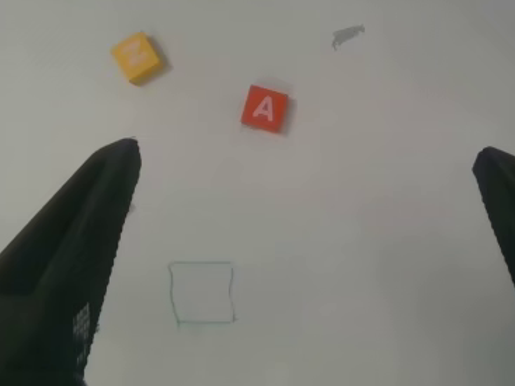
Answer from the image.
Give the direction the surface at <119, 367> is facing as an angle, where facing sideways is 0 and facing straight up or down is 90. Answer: Approximately 90°
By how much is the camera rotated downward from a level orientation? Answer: Approximately 87°
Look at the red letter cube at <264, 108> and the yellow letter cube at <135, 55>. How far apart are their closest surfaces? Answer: Approximately 2.8 inches
